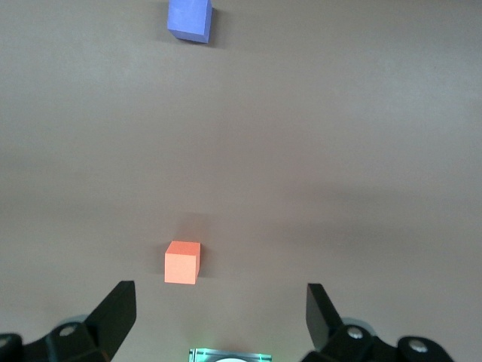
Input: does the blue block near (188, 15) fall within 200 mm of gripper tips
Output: no
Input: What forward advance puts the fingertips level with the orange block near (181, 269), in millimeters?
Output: The orange block near (181, 269): 390 mm.
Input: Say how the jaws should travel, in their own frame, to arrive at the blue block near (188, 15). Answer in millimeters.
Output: In the gripper's own frame, the offset from the fingertips to the blue block near (188, 15) is 71 mm to the left, 285 mm up and 325 mm forward.
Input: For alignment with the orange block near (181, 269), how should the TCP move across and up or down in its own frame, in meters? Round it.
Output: Move 0.10 m to the left and 0.16 m down.
